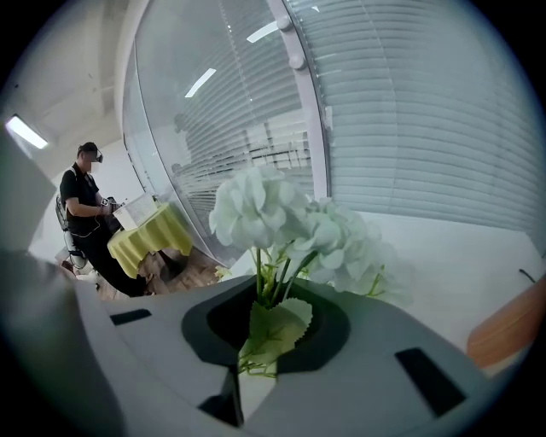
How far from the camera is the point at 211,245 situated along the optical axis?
1.157 metres

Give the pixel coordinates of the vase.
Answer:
[512,329]

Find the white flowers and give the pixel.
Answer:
[290,226]

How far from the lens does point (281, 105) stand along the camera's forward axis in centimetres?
25.3

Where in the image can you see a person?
(86, 213)

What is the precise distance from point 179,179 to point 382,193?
1.059 m

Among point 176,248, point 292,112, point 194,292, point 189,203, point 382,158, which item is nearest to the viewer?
point 194,292

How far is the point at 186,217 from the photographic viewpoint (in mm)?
1107

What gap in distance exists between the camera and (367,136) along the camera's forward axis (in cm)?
20.5

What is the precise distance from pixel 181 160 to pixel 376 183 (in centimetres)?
89.1

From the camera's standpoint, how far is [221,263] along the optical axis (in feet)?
4.255

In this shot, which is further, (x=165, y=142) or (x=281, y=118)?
(x=165, y=142)

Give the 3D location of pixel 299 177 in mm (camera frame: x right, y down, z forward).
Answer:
(78, -99, 337)

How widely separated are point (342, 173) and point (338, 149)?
57 millimetres

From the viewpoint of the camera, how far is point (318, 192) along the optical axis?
0.313m

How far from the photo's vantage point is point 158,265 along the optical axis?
145.7 centimetres

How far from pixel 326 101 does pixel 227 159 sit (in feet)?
1.201

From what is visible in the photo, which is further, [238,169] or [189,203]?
[189,203]

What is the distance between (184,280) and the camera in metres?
1.190

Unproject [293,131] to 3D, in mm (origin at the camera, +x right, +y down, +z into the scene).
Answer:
(55, -199, 276)
